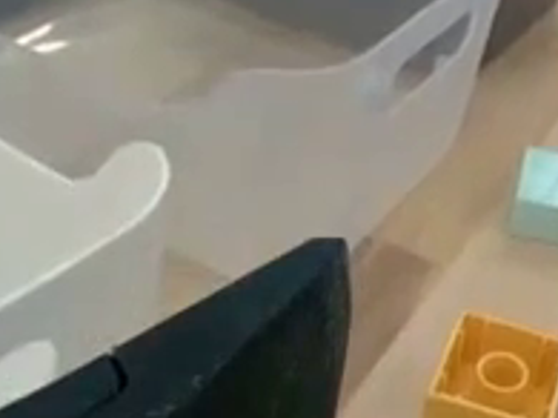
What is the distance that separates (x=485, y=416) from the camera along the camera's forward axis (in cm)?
22.9

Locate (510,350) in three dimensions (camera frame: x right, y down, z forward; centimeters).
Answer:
(6.2, 3.9, 25.0)

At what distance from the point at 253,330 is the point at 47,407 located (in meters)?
0.017

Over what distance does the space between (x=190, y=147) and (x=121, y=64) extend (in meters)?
0.140

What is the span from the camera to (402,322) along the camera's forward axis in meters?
0.285

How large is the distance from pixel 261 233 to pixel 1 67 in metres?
0.091

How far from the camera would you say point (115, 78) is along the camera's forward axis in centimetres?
38.5

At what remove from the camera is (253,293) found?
0.303 ft

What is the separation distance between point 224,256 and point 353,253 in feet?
0.139

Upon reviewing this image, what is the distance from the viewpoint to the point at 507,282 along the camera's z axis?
29.8 centimetres

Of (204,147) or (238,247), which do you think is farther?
(238,247)

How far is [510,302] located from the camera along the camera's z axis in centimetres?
29.0

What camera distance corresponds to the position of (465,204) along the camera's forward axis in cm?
32.8

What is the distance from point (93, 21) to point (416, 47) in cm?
19.0

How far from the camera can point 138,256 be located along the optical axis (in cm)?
20.1

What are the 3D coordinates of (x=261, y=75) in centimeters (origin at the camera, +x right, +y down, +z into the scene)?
(-0.4, -3.3, 24.0)

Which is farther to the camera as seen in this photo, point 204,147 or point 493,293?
point 493,293

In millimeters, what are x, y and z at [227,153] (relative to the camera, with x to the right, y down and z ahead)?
(-12, -15, 261)

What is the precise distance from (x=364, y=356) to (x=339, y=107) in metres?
0.074

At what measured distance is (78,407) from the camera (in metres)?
0.072
